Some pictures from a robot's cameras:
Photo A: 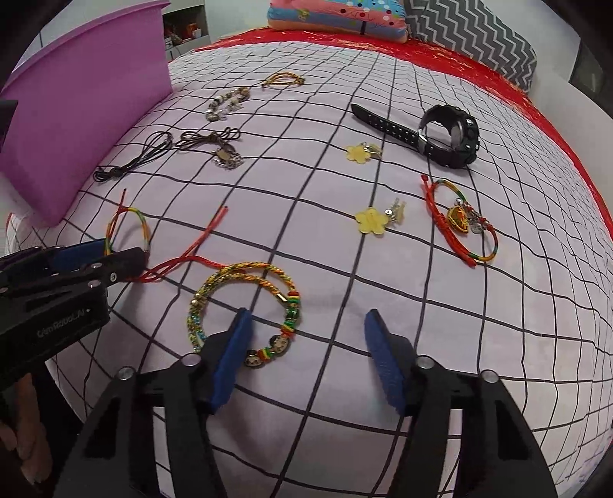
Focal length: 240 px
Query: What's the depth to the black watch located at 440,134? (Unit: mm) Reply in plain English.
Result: 214 mm or so.
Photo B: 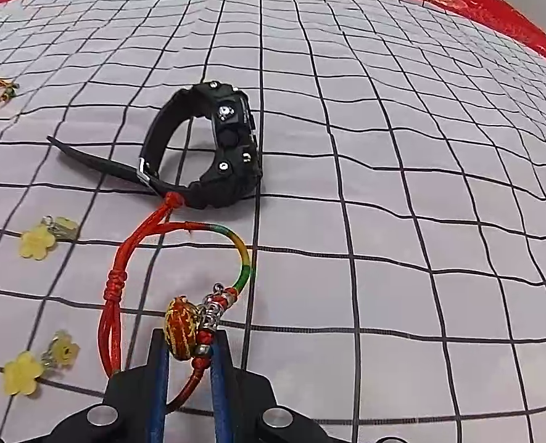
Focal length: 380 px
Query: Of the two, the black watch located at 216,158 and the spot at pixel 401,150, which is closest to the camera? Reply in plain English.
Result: Going with the black watch located at 216,158.
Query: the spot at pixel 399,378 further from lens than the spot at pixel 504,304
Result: no
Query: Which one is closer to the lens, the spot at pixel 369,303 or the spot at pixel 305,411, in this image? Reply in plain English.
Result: the spot at pixel 305,411
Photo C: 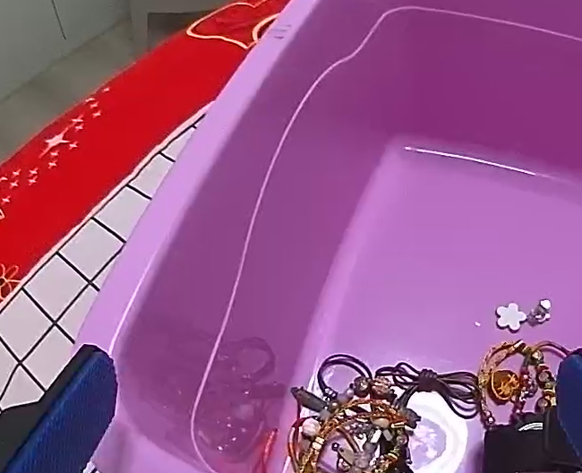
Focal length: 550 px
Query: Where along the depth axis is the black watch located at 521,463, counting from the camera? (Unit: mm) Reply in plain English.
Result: Its depth is about 244 mm.
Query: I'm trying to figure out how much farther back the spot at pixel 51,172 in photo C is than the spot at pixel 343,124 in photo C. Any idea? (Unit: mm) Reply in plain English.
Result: 140 mm more distance.
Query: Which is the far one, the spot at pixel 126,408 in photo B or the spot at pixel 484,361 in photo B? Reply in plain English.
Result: The farther one is the spot at pixel 484,361 in photo B.
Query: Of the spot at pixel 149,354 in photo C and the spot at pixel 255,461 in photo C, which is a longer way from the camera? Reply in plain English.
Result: The spot at pixel 255,461 in photo C, it's more distant.
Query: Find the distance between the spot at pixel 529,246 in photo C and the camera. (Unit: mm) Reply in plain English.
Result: The camera is 367 mm from the spot at pixel 529,246 in photo C.
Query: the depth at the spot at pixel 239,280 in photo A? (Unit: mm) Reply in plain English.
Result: 125 mm or so.
